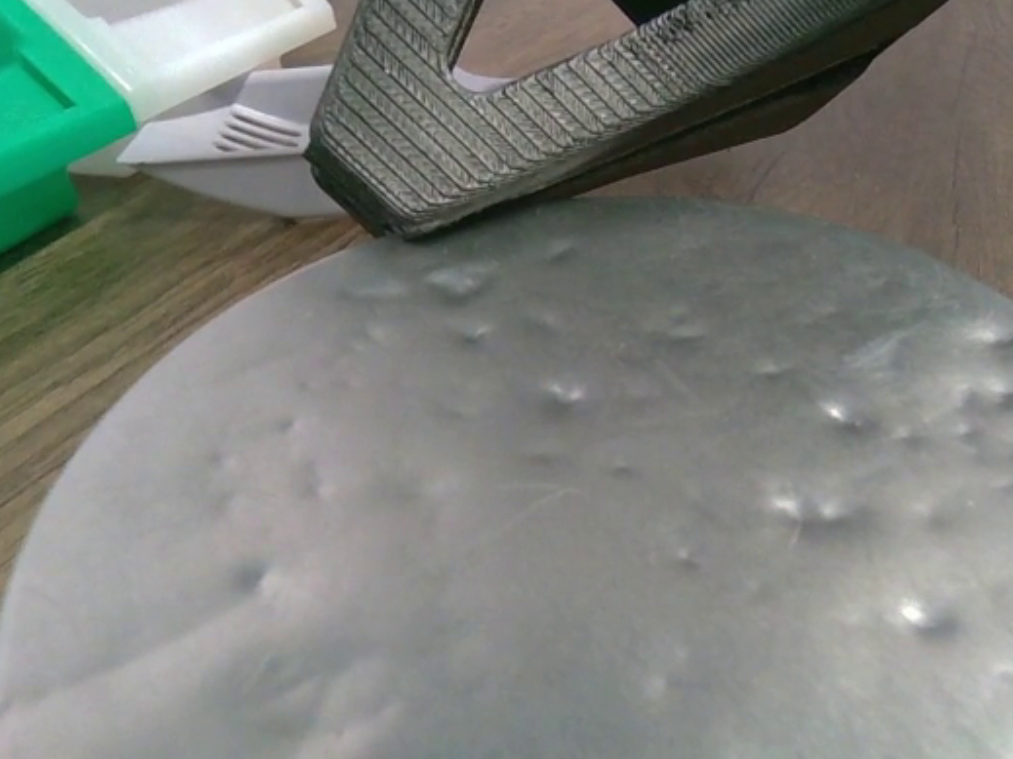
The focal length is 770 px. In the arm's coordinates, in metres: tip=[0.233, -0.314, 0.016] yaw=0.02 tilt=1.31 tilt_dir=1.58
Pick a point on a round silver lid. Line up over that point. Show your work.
Round silver lid: at (633, 545)
Where the gripper would land: (617, 704)
Offset right in the image ≈ 0.001 m
Offset up in the image ≈ -0.012 m, ignoring height (the point only appears above the landing spot because of the viewpoint)
Image right, in the arm's axes = (cos(yaw), sin(yaw)) = (cos(0.02), sin(0.02)) = (1.000, 0.020)
Image up, in the arm's axes = (-sin(yaw), cos(yaw)) = (-0.020, 1.000)
Move = offset right · image right + offset up · image up = 0.001 · (1.000, 0.020) + (-0.012) · (-0.020, 1.000) = (0.001, -0.012) m
Target = tip + move = (0.233, -0.314) + (0.001, -0.012) = (0.234, -0.326) m
Length of the move = √(0.001² + (-0.012)²) = 0.012 m
Lined up already (within 0.02 m)? 0.012 < 0.02, so yes
